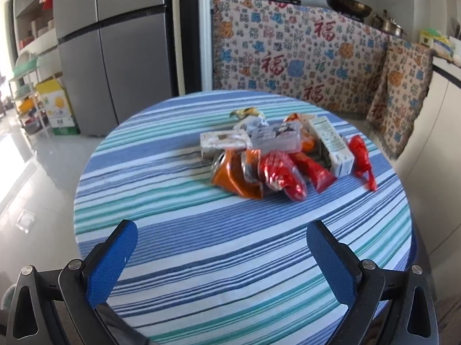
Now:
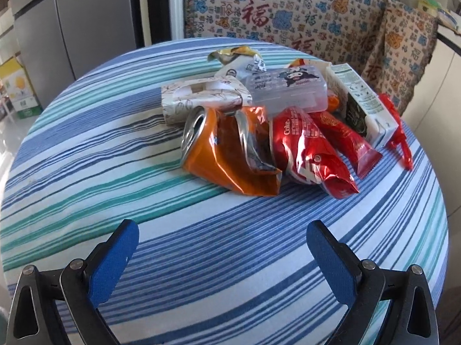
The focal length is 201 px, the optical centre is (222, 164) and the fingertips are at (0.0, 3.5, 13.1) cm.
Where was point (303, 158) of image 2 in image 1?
[274, 177]
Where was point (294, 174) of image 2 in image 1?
[268, 185]
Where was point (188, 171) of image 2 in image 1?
[215, 183]
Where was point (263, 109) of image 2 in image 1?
[259, 150]
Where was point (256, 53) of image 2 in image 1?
[260, 113]
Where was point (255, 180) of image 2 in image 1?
[250, 188]
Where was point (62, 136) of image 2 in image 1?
[128, 157]
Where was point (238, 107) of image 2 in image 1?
[244, 149]
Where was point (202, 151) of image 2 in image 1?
[222, 172]
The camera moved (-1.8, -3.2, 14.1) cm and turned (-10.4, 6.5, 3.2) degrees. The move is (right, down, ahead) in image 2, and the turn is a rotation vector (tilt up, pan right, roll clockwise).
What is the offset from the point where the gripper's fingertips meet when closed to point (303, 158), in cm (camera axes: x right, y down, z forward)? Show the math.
In image 1: (274, 177)
Lens distortion: small
Corrected for the turn = (274, 177) rotated by (10.4, -6.5, -3.2) degrees = (250, 138)
Disparity in x = 250 - 303 = -53 px
Pixels from centre = 250 - 222 = 28 px
Depth = (focal length * move right - pixels from centre * move ahead) / disparity = (201 * (-1.8) - 28 * 14.1) / (-53) = (-361.8 - 394.8) / (-53) = -756.6 / (-53) = 14.3 cm
Right of the camera ≈ 6.1 cm
Down from the camera ≈ -0.5 cm
From the fingertips = (right, down, depth) - fingertips = (6.1, -0.5, 14.3) - (0.0, 3.5, 13.1) = (6.1, -4.0, 1.2) cm
Between the fingers? no
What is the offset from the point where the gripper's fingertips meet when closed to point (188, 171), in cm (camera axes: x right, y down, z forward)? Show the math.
In image 1: (215, 183)
Lens distortion: small
Corrected for the turn = (215, 183) rotated by (10.4, -6.5, -3.2) degrees = (192, 147)
Disparity in y = 147 - 171 = -24 px
Pixels from centre = 147 - 164 = -17 px
Depth = (focal length * move down - pixels from centre * move ahead) / disparity = (201 * (-3.2) - (-17) * 14.1) / (-24) = (-643.2 - (-239.7)) / (-24) = -403.5 / (-24) = 16.8 cm
Right of the camera = (x - centre x) * depth / focal length = (188 - 222) * 16.8 / 201 = -2.8 cm
Down from the camera = (y - centre y) * depth / focal length = (171 - 164) * 16.8 / 201 = 0.6 cm
From the fingertips = (right, down, depth) - fingertips = (-2.8, 0.6, 16.8) - (0.0, 3.5, 13.1) = (-2.8, -2.9, 3.7) cm
Between the fingers? no
